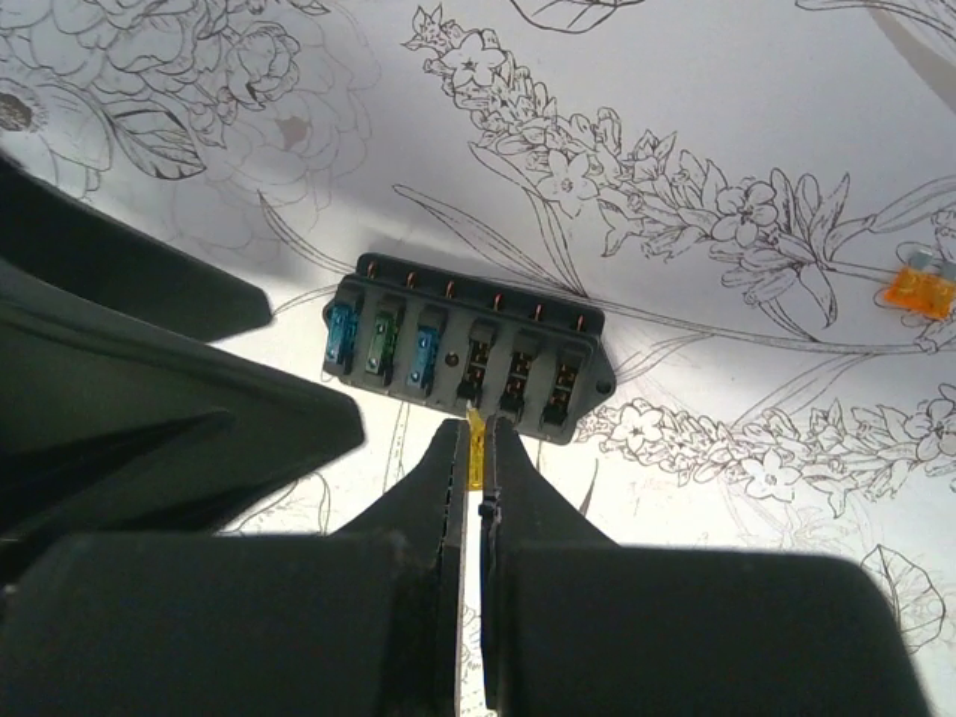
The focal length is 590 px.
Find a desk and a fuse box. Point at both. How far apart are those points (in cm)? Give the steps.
Desk: pixel (717, 61), depth ≈ 19.2 cm
Fuse box: pixel (468, 351), depth ≈ 20.0 cm
Gap across the image ≈ 12.6 cm
Depth gap = 20.0 − 19.2 = 0.8 cm
Straight-line distance = √(gap across the image² + depth gap²) = √(12.6² + 0.8²) = 12.6 cm
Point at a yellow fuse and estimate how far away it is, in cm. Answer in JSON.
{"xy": [475, 460], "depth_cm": 11.2}
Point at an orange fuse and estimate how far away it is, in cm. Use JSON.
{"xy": [914, 289], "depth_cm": 19.2}
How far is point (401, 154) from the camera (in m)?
0.22
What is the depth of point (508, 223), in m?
0.21
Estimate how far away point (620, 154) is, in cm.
20.3
